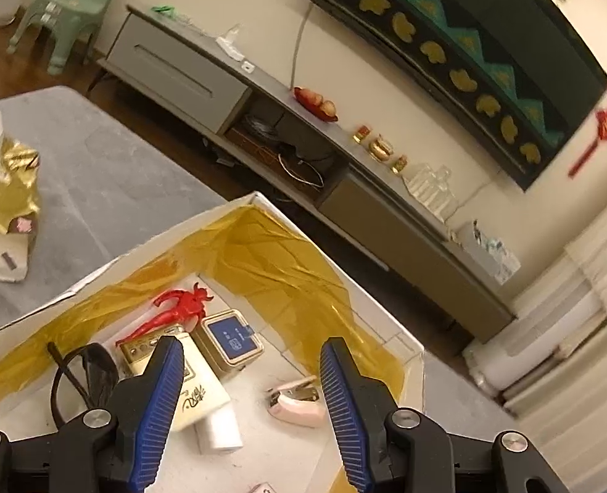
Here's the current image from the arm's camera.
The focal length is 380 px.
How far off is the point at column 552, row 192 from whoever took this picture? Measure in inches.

69.0

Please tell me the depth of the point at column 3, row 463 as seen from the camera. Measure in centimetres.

5.1

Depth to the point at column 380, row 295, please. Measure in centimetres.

176.0

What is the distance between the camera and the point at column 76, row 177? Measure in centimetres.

37.2

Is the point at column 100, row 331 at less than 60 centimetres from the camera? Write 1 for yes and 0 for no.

1

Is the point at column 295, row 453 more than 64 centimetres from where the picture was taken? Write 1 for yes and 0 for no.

0

